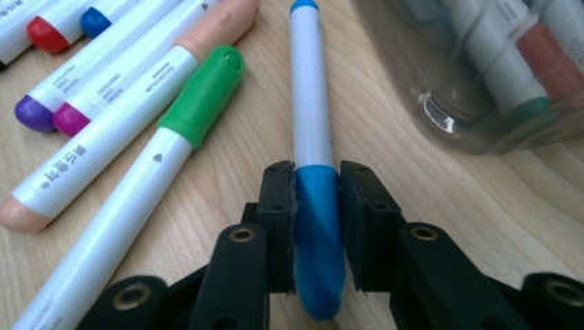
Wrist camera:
(1) Depth of the green-capped marker located at <200, 96> from the viewer in centimeters?
Solution: 11.6 cm.
(2) Depth of the light blue marker located at <311, 117> from the viewer in centimeters?
Solution: 9.9 cm.
(3) need width of the green-capped marker located at <200, 96>
Use centimeters.
Solution: 1.7 cm.
